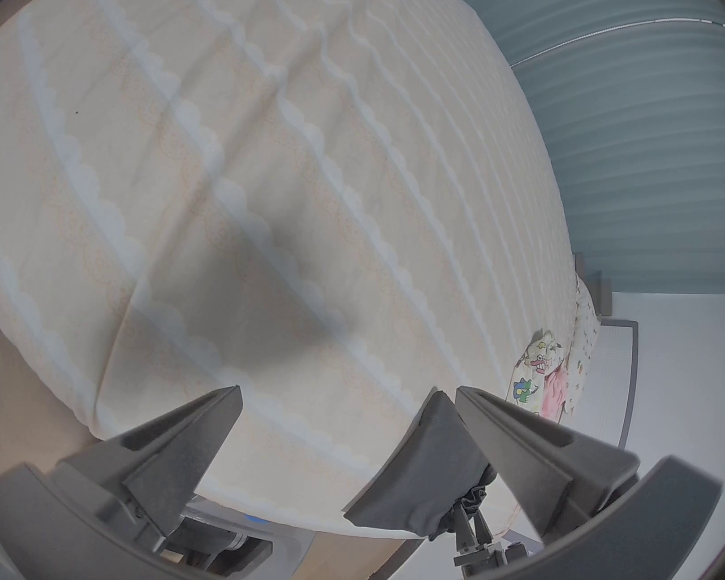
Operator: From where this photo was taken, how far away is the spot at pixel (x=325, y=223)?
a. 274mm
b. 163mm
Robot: b
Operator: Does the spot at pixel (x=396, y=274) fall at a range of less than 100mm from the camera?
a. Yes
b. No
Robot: b
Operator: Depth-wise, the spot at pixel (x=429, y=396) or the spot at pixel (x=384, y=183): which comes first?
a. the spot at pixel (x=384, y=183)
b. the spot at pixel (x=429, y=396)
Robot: a
